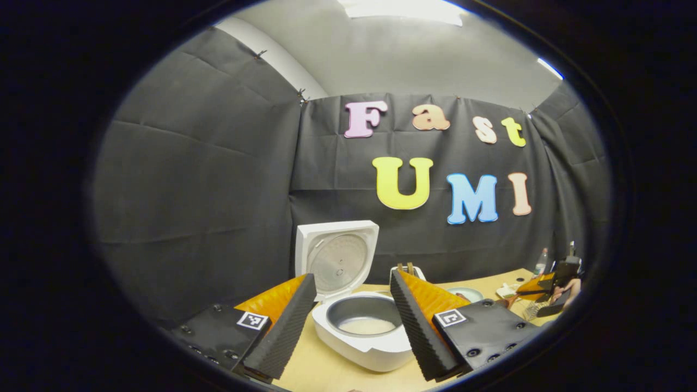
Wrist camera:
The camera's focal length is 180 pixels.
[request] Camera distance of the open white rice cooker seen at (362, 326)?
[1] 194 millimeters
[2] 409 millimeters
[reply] 2
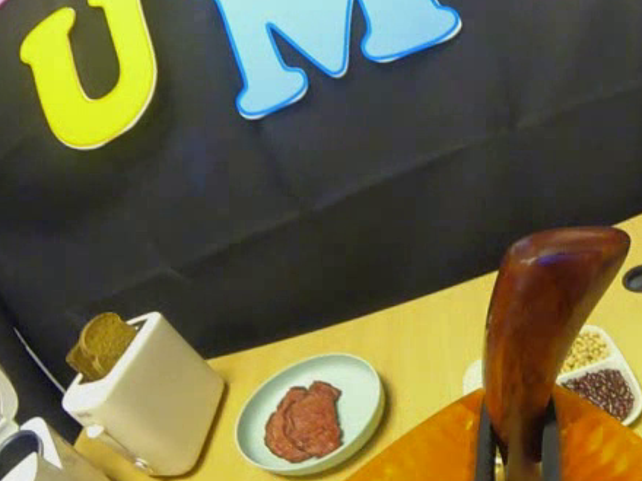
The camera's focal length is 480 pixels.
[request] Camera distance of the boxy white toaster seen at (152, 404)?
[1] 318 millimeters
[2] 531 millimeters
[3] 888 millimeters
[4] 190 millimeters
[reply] 2
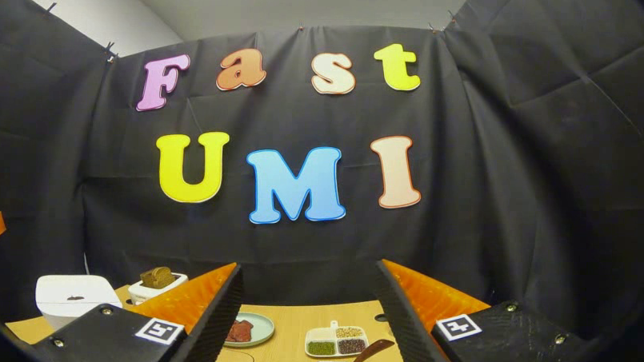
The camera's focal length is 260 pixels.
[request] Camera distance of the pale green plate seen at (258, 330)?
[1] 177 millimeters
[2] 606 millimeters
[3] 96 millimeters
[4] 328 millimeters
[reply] 2
